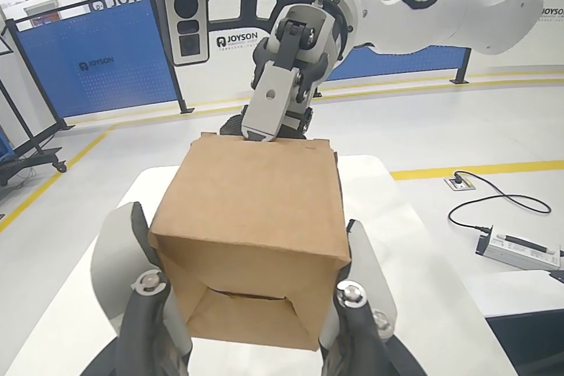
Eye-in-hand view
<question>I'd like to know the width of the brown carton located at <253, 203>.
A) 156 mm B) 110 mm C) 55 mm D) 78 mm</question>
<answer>D</answer>
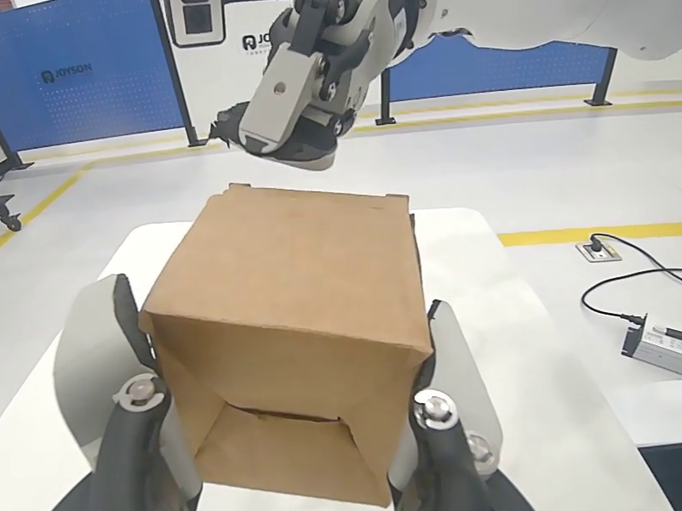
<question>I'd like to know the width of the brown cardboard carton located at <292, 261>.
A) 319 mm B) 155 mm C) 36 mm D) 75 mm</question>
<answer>D</answer>
